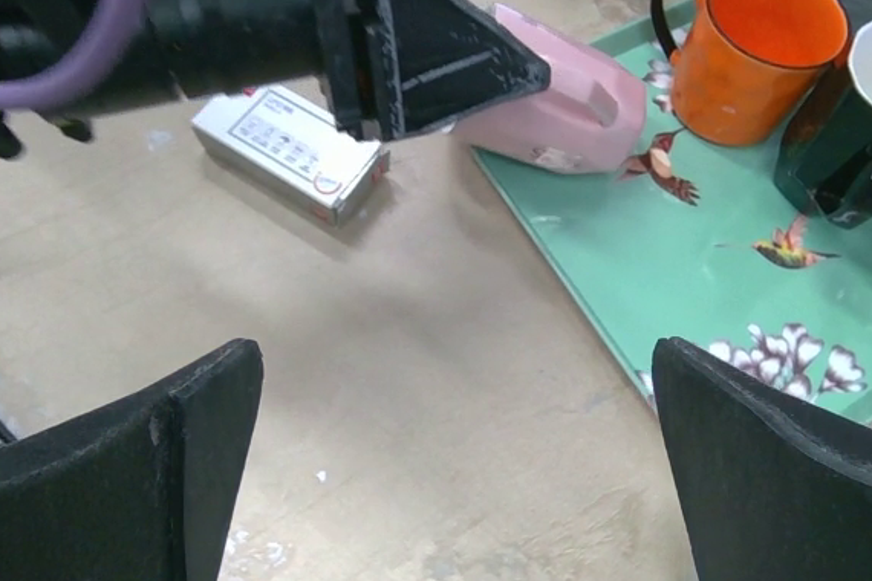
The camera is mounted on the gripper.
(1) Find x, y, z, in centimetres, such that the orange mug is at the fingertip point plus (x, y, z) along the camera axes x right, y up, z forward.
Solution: (20.5, 18.1, 29.0)
